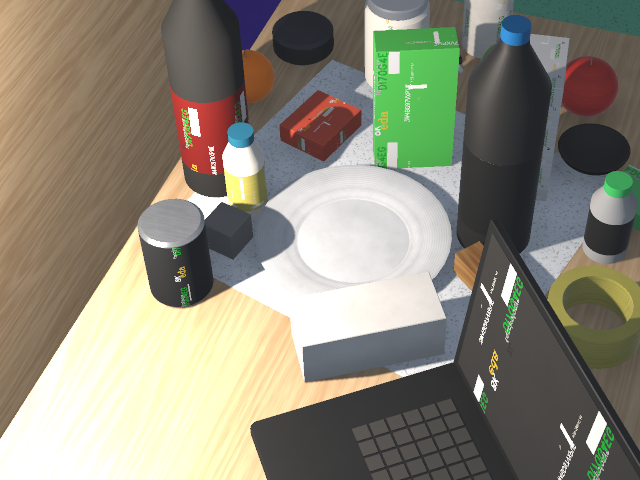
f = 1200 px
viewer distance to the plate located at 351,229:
1.45 meters.
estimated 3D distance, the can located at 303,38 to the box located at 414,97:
0.27 meters.
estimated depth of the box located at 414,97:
1.44 meters.
